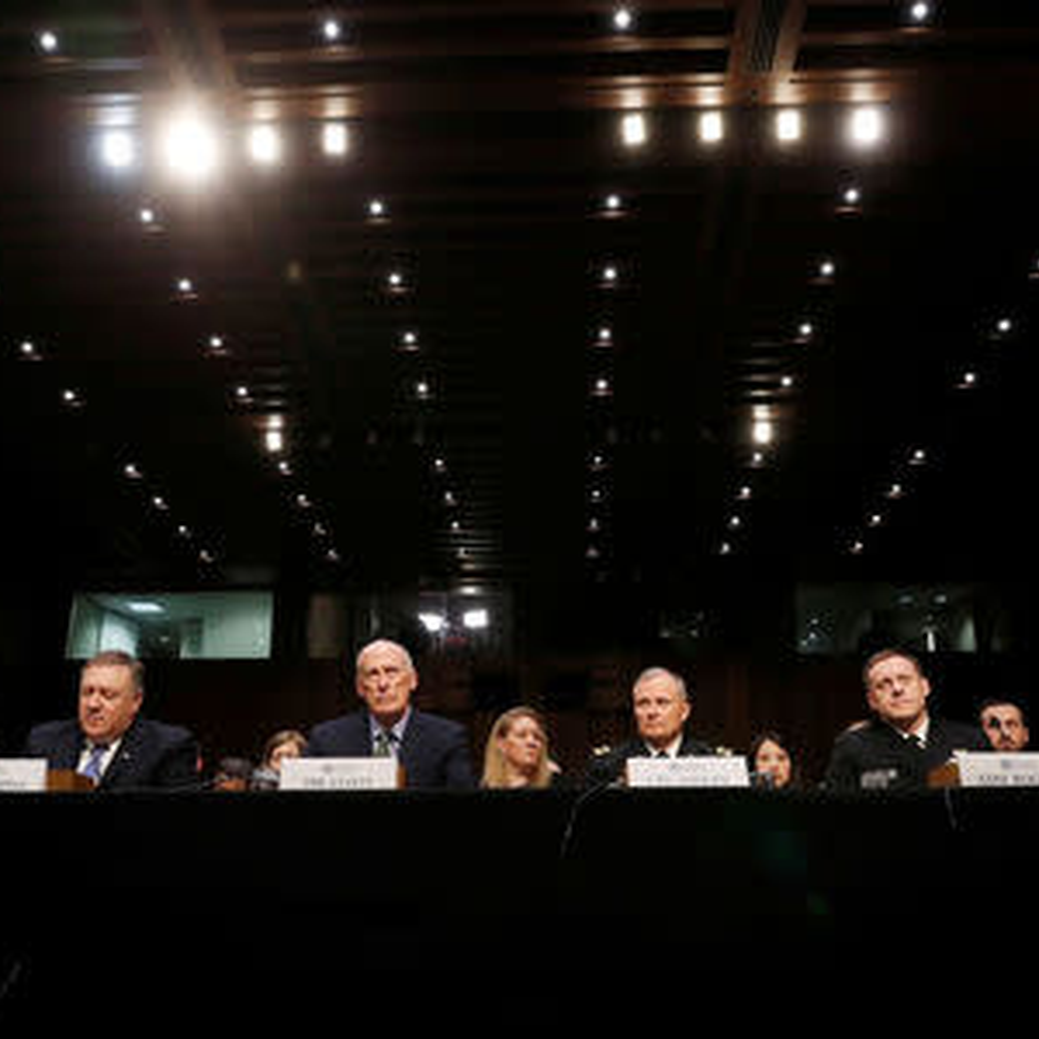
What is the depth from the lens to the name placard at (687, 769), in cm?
241.2
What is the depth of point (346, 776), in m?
2.42
